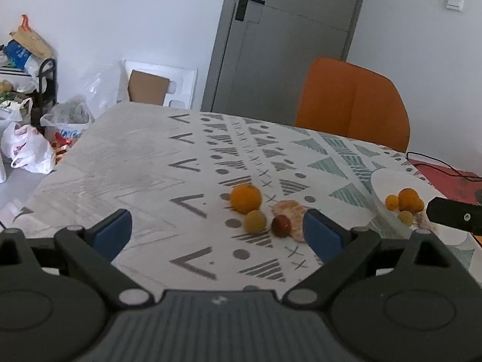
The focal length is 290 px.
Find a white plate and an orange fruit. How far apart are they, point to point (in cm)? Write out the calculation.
White plate: pixel (388, 181), depth ≈ 43.9 cm
Orange fruit: pixel (246, 199), depth ≈ 33.2 cm
Offset in the image plane ≈ 26.4 cm
Depth offset = 43.9 − 33.2 = 10.7 cm
Straight-line distance = √(offset in the image plane² + depth offset²) = √(26.4² + 10.7²) = 28.5 cm
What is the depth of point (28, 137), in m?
1.236
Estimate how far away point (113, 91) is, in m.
1.543
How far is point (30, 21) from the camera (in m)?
1.461
